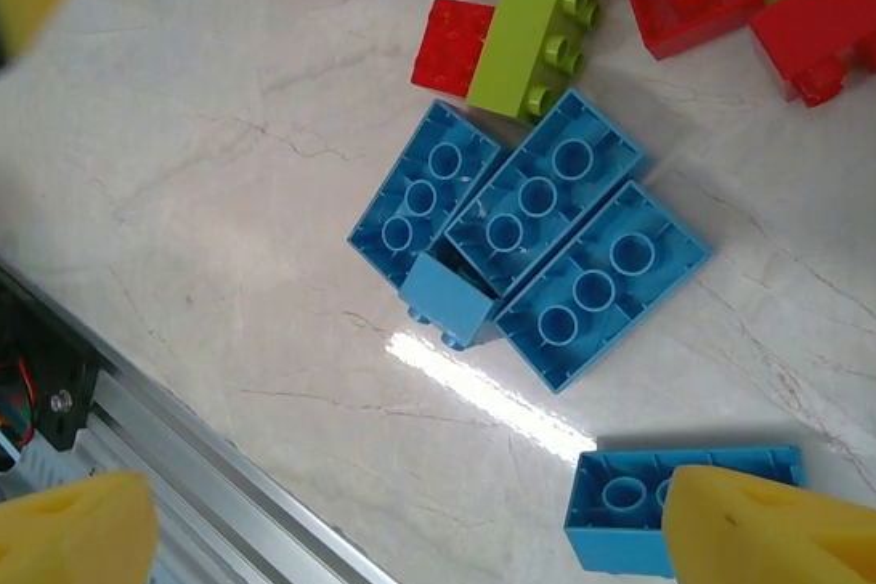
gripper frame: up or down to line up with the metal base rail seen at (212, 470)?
Down.
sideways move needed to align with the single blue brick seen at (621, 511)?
6.4 centimeters to the right.
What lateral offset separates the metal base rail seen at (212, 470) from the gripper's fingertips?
9.7 centimeters to the left.
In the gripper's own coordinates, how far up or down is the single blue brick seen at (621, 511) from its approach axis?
7.4 centimeters down.
